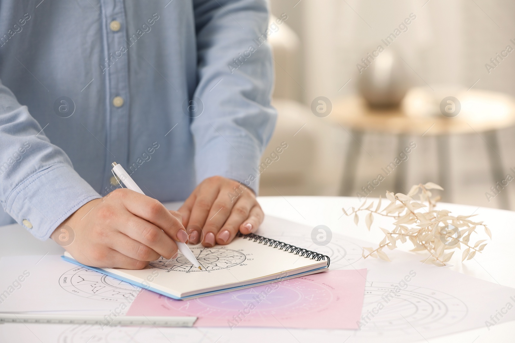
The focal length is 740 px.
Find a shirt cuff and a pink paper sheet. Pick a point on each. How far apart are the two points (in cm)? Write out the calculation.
Shirt cuff: at (48, 198), depth ≈ 66.8 cm
Pink paper sheet: at (271, 304), depth ≈ 57.8 cm
Gap across the image ≈ 21.5 cm
Depth gap = 66.8 - 57.8 = 9.0 cm
Total distance = √(gap across the image² + depth gap²) = √(21.5² + 9.0²) = 23.3 cm
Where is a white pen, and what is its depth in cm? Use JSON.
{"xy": [137, 188], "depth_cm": 66.5}
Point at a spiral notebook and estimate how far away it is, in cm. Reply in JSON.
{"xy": [223, 268], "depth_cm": 63.6}
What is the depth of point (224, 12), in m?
0.944
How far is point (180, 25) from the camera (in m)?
0.879
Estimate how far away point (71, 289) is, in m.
0.606
